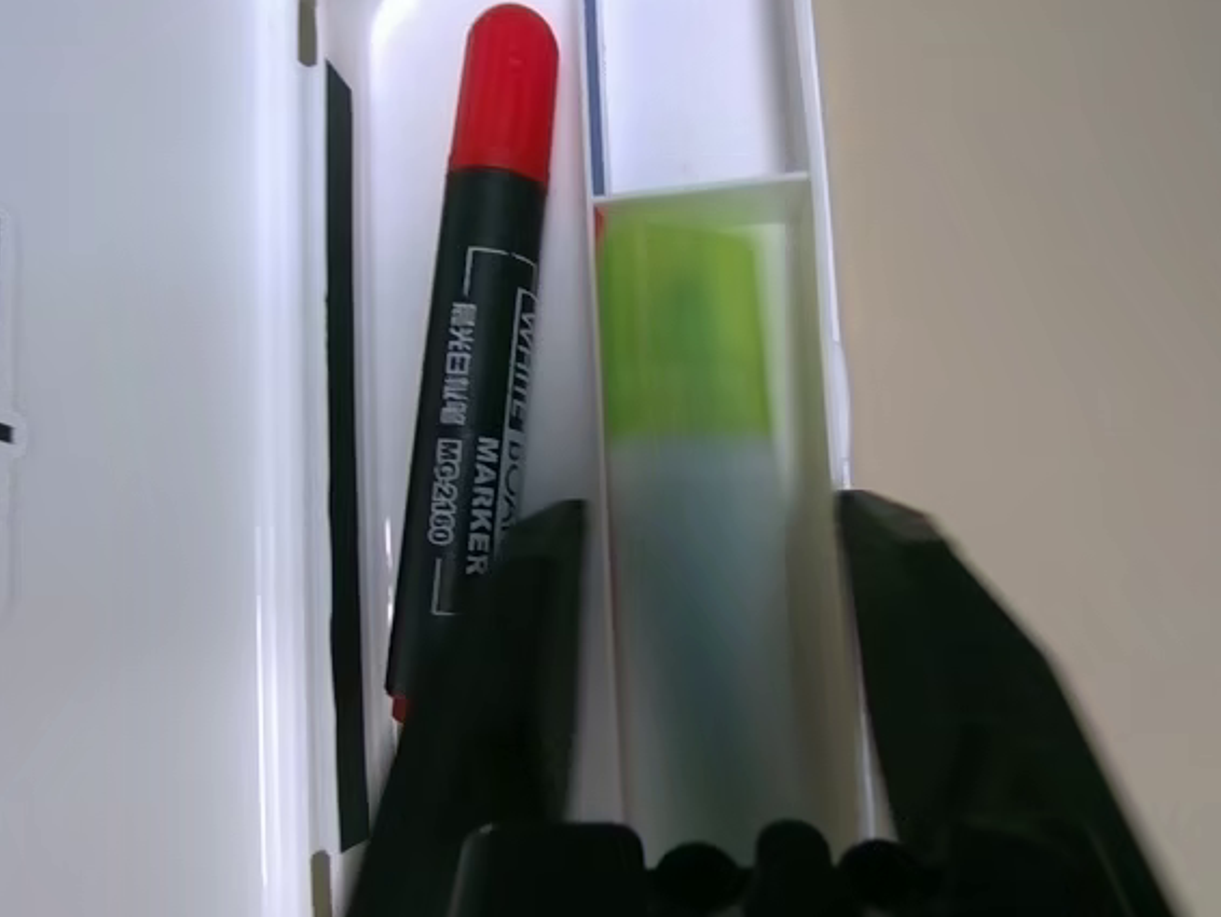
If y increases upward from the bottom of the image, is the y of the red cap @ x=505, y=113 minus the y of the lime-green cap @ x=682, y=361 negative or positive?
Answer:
positive
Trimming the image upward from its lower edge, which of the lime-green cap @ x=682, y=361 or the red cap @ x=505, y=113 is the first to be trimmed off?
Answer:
the lime-green cap
